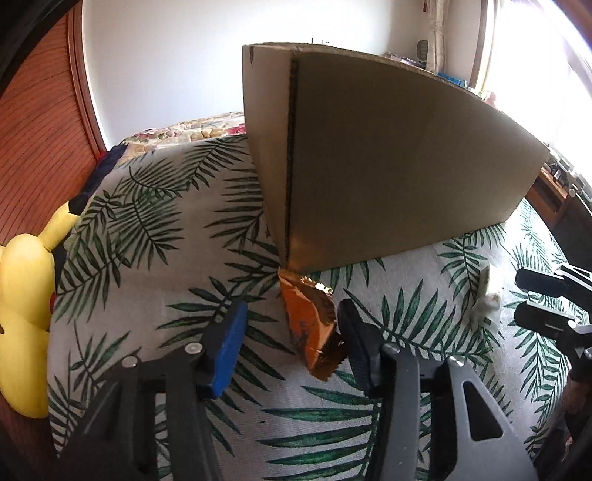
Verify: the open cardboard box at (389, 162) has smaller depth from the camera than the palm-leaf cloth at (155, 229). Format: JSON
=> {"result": true}
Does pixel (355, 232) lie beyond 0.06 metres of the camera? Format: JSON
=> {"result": true}
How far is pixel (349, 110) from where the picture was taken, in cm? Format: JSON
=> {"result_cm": 6.2}
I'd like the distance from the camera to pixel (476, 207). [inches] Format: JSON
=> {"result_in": 5.5}
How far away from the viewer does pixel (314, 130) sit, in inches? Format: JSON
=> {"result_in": 2.6}
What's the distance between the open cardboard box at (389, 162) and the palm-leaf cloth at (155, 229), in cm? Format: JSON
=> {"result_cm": 17.2}
